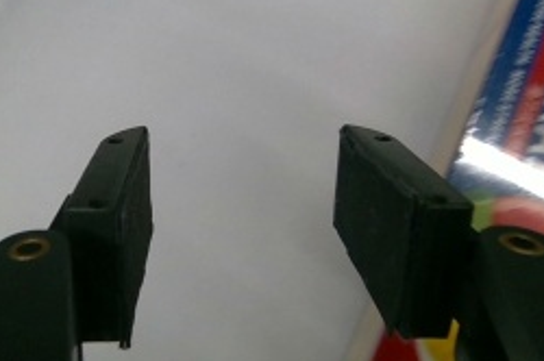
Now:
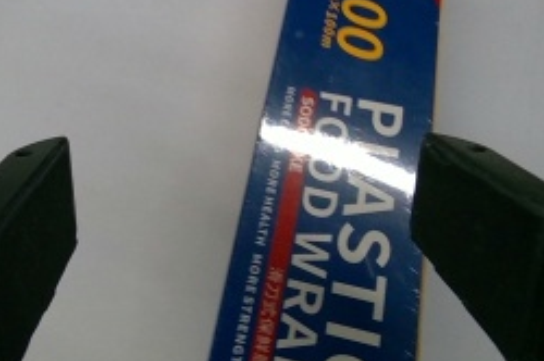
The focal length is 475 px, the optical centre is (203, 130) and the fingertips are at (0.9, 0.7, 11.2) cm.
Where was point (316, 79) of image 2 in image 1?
out of view
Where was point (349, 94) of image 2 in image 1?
out of view
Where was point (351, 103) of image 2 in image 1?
out of view
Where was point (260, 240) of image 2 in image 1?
[525, 57]
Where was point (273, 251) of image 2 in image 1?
[534, 71]
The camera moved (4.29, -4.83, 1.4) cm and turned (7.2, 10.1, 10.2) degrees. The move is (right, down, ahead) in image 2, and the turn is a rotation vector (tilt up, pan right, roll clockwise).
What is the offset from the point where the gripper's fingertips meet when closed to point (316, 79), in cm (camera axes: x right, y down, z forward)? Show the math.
Same point in image 1: out of view, so can't triangulate
Depth by eye ≈ 15.7 cm
Right of the camera = (x - centre x) × depth / focal length = (316 - 203) × 15.7 / 475 = 3.7 cm
Down from the camera = (y - centre y) × depth / focal length = (79 - 130) × 15.7 / 475 = -1.7 cm
Offset = (right, down, depth) - fingertips = (3.7, -1.7, 15.7) - (0.9, 0.7, 11.2) = (2.8, -2.4, 4.5) cm
Would the fingertips close on that exact spot? no
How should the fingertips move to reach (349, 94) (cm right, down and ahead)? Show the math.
Same point in image 1: out of view, so can't triangulate
Depth by eye ≈ 15.5 cm
Right of the camera = (x - centre x) × depth / focal length = (349 - 203) × 15.5 / 475 = 4.8 cm
Down from the camera = (y - centre y) × depth / focal length = (94 - 130) × 15.5 / 475 = -1.2 cm
Offset = (right, down, depth) - fingertips = (4.8, -1.2, 15.5) - (0.9, 0.7, 11.2) = (3.9, -1.9, 4.3) cm
Would the fingertips close on that exact spot? no
